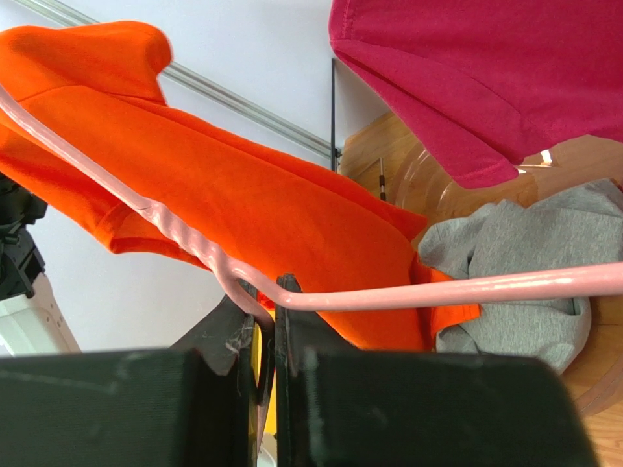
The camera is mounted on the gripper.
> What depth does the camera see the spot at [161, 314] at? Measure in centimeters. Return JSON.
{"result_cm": 88.9}
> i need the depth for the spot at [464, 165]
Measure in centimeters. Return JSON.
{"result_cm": 38.9}
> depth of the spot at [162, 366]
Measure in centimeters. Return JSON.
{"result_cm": 3.3}
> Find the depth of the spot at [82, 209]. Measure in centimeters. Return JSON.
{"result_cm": 27.5}
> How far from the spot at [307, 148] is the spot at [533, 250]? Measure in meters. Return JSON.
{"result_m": 0.776}
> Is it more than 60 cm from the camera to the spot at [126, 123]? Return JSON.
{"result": false}
